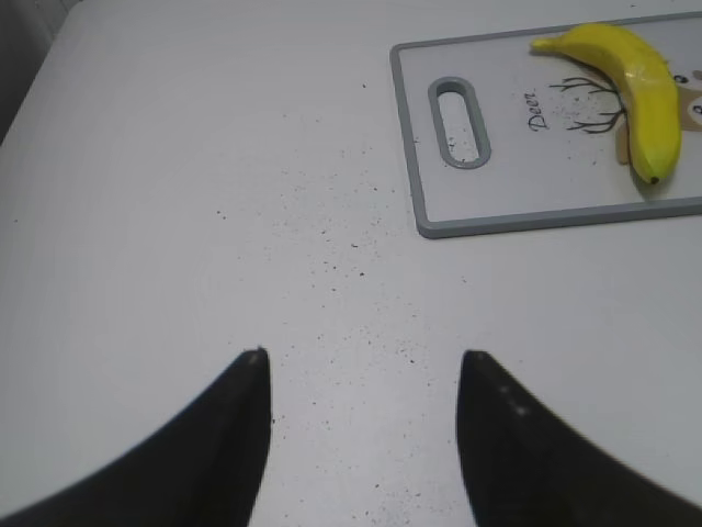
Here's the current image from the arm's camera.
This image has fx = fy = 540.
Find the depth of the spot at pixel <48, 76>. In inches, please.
21.6 inches
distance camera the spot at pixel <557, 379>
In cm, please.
33.6 centimetres
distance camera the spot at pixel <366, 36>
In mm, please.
544 millimetres
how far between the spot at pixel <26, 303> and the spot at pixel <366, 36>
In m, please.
0.386 metres
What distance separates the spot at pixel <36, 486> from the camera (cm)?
32.5 centimetres
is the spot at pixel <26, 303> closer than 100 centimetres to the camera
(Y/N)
Y
